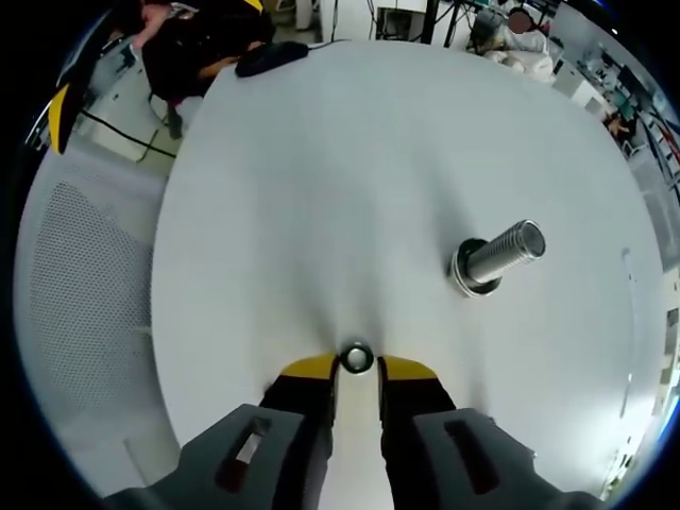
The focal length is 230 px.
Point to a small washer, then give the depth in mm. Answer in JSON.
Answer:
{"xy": [356, 358], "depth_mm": 118}

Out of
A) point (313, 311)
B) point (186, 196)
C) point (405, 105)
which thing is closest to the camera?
point (313, 311)

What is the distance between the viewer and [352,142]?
0.534ft

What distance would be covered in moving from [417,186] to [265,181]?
11.2cm

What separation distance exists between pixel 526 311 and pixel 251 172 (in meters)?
0.233

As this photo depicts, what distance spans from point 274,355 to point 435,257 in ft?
0.377

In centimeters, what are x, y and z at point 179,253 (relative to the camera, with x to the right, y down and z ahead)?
(-13.1, -0.5, 14.0)

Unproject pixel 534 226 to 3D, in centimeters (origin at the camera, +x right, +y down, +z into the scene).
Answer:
(7.9, -1.4, 7.1)

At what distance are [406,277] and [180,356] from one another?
0.547 ft

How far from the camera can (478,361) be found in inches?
4.53

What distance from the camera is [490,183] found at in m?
0.152

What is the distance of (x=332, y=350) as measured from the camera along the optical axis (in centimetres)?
12.1

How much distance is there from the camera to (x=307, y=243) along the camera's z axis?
0.139 m

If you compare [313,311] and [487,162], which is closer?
[313,311]

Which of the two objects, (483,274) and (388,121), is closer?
(483,274)

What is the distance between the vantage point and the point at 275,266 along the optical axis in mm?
135

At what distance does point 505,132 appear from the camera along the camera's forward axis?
0.174m

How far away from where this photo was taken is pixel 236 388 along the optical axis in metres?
0.113
